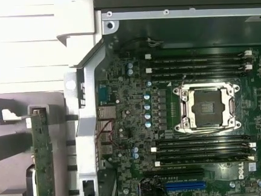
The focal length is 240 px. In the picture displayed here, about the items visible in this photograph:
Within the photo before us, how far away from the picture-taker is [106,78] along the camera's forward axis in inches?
13.95

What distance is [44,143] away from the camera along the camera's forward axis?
32.1 centimetres

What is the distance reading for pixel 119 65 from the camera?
362 millimetres

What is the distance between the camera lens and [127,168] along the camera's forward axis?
0.354m

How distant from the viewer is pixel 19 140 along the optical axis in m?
0.356

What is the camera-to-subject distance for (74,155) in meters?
0.376

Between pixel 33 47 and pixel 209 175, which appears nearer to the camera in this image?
pixel 209 175

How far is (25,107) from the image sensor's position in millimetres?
375

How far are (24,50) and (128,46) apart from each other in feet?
0.572

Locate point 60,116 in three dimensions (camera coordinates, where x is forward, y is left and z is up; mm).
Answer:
(373, 108, -29)

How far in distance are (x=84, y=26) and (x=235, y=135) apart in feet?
0.885

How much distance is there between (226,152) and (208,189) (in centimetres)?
6.4

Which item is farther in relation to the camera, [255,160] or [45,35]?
[45,35]

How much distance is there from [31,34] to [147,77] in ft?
0.636

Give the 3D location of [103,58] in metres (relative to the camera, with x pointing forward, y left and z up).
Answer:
(0.227, 0.025, 0.037)

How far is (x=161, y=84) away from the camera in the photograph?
1.178 ft
